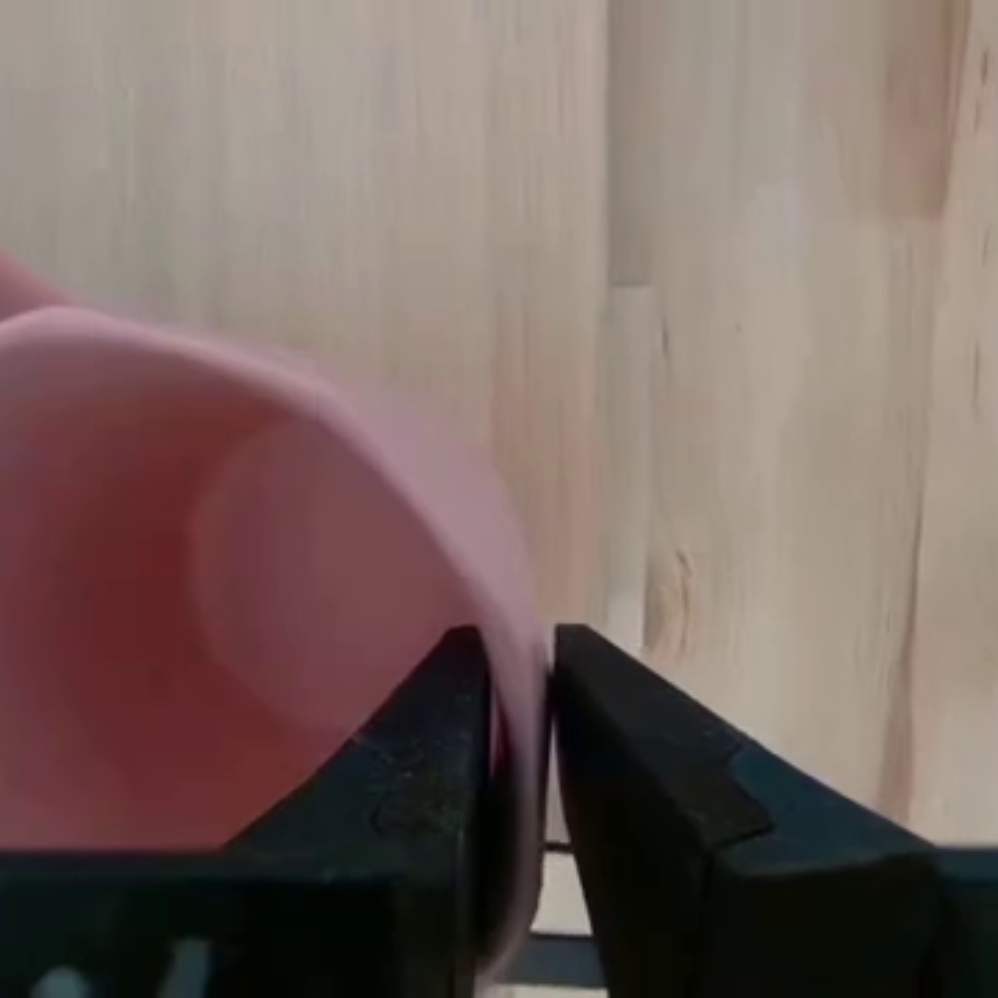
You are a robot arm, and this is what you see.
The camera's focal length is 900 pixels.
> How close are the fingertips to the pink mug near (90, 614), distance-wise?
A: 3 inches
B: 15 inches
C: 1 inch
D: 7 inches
A
